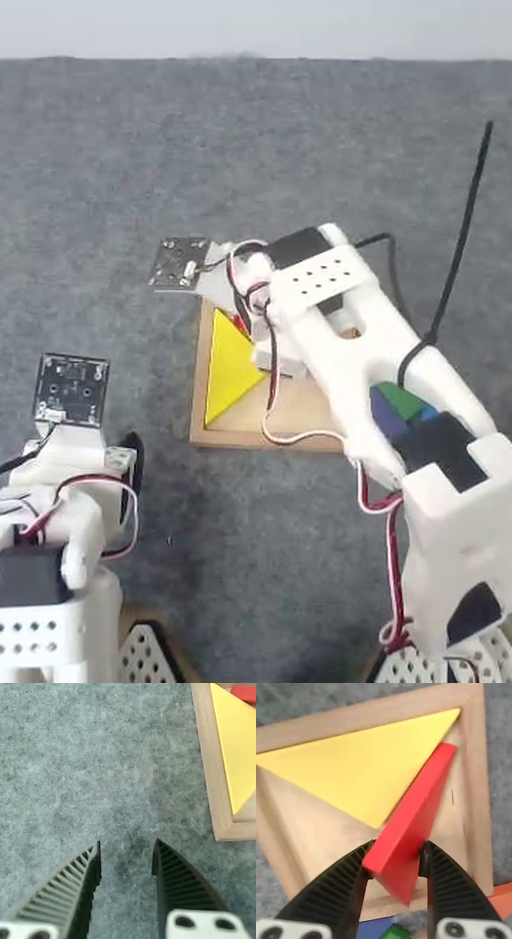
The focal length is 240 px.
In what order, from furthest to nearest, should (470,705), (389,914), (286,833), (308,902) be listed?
(389,914) > (286,833) > (470,705) > (308,902)

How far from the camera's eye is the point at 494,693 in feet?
0.385

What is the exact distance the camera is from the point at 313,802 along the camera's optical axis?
13.3 centimetres

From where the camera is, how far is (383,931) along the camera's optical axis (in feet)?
0.550

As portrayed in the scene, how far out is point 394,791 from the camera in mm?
124

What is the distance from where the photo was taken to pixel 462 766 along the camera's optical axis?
0.129 metres

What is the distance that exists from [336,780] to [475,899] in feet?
0.264

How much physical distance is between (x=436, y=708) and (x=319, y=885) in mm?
92

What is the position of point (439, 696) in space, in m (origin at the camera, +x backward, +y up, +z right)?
(-0.110, 0.053, 0.025)

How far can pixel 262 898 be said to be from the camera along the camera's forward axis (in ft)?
0.521

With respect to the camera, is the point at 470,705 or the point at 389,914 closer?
the point at 470,705

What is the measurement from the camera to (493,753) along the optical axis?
12.9 centimetres

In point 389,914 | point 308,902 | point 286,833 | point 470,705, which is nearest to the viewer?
point 308,902

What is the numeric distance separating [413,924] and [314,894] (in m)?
0.111

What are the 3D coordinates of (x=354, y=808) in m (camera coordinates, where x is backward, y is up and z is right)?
(-0.126, 0.001, -0.015)

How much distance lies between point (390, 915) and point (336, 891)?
0.271ft

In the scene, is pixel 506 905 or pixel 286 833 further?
pixel 506 905

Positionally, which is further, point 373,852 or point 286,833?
point 286,833

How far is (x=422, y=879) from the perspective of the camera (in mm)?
153

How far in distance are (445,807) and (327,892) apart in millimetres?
81

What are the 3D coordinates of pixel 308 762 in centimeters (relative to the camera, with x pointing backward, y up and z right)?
(-11.7, 2.3, -3.6)

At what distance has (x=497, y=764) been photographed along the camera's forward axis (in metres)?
0.131
